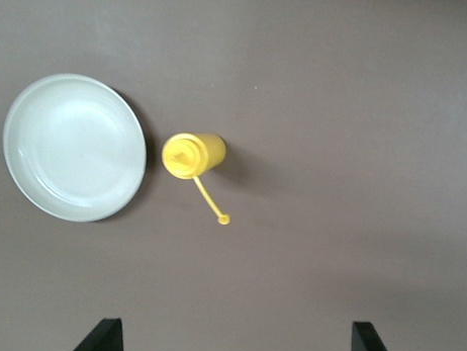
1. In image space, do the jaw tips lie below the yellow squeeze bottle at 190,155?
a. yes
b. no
a
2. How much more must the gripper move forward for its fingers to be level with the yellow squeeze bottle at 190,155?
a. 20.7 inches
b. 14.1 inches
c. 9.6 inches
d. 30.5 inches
c
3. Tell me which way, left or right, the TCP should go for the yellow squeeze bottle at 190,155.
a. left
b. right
a
